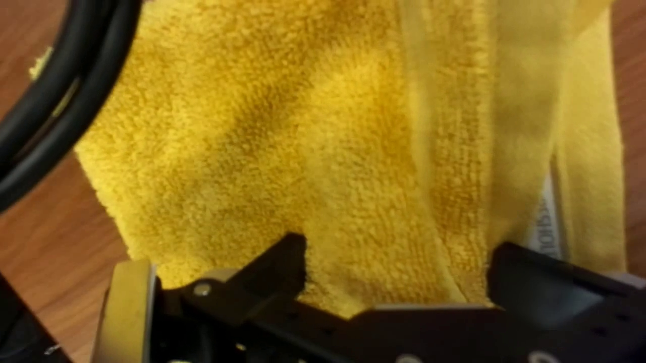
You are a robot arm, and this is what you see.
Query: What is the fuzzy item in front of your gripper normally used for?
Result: wiping or drying things
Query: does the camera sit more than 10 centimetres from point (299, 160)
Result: Yes
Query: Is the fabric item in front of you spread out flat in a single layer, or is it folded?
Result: It is folded, with layers overlapping on the right side.
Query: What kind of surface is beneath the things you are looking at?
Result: They are on a brown surface with a wood-grain look.
